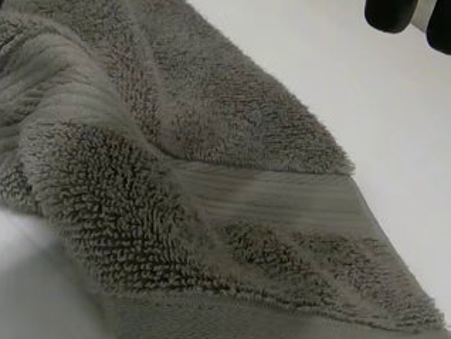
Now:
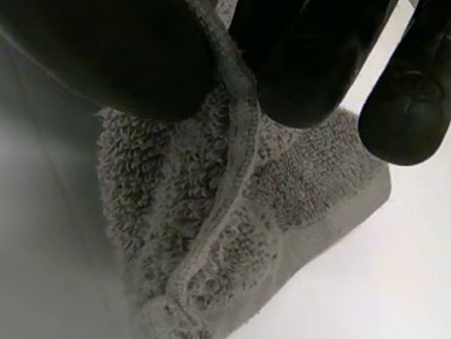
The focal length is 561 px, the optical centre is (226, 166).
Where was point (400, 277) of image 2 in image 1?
[417, 204]
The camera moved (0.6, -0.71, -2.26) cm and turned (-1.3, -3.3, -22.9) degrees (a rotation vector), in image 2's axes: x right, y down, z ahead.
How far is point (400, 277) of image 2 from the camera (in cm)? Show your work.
Same point in image 1: (417, 204)
Lens distortion: small
With the camera's turn undone = (417, 204) rotated by (1.3, 3.3, 22.9) degrees = (424, 271)
Parallax in x = 424 − 400 = 24 px
Pixels from centre = 424 − 226 = 198 px
Depth = (focal length × move right − pixels from centre × move ahead) / parallax = (561 × 0.6 − 198 × (-2.26)) / 24 = (336.6 − (-447.48)) / 24 = 784.08 / 24 = 32.7 cm
